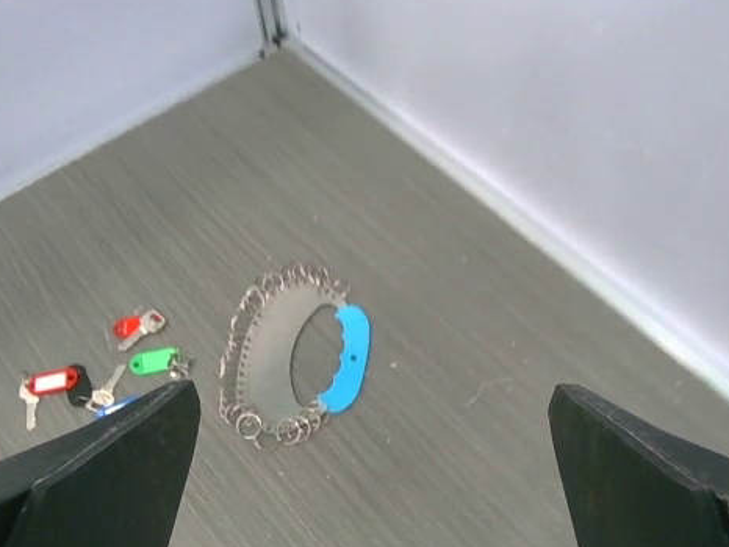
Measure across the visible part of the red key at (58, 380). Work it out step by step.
Real size ≈ 5.0 cm
Opposite edges: (28, 387), (78, 376)
Apparent size = sqrt((78 - 28)^2 + (387 - 376)^2) = 51 px
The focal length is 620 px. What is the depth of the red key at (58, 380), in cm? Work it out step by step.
Distance = focal length * real size / apparent size = 620 * 5.0 / 51 = 60.8 cm
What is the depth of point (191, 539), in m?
0.523
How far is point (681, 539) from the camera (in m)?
0.087
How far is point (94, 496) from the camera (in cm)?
9.8
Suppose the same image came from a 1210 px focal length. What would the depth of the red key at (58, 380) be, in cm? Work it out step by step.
Distance = focal length * real size / apparent size = 1210 * 5.0 / 51 = 118.6 cm
